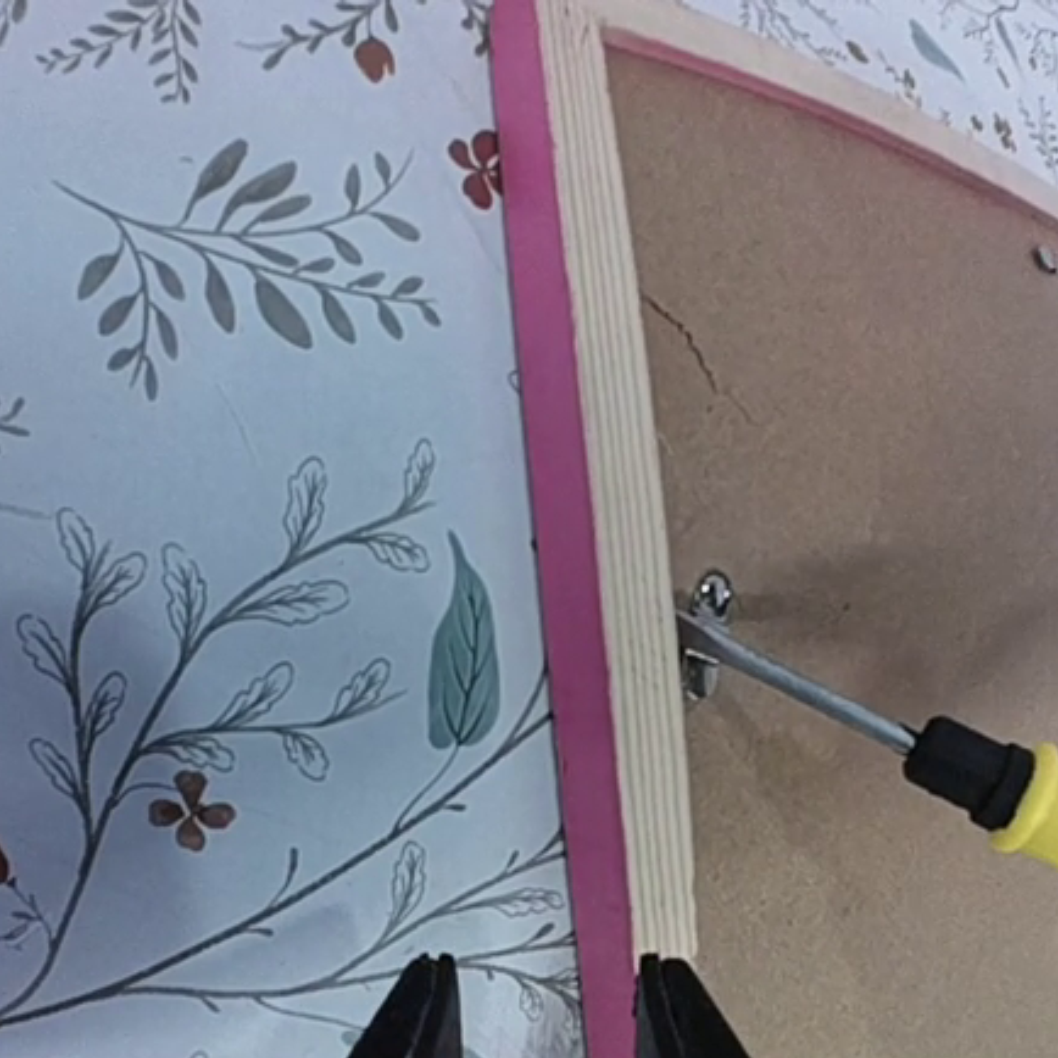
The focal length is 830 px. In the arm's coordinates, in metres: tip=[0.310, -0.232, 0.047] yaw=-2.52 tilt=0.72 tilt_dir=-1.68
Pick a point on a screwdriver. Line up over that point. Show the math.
Screwdriver: at (1044, 810)
Where the gripper would land: (417, 898)
Error right in the picture ≈ 0.073 m
Error up in the picture ≈ 0.016 m
Picture right, in the arm's axes = (cos(yaw), sin(yaw)) = (cos(-2.52), sin(-2.52)) = (-0.813, -0.582)
Picture up, in the arm's axes = (-sin(yaw), cos(yaw)) = (0.582, -0.813)
Move = error right × picture right + error up × picture up = 0.073 × (-0.813, -0.582) + 0.016 × (0.582, -0.813) = (-0.050, -0.055) m
Target = tip + move = (0.310, -0.232) + (-0.050, -0.055) = (0.260, -0.287) m
Distance to move = √((-0.050)² + (-0.055)²) = 0.074 m
Lined up before moving (within 0.02 m)? 0.074 ≥ 0.02, so no
